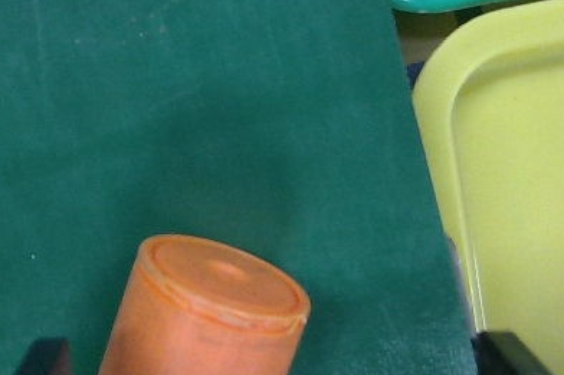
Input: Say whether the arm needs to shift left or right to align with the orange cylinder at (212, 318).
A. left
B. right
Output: A. left
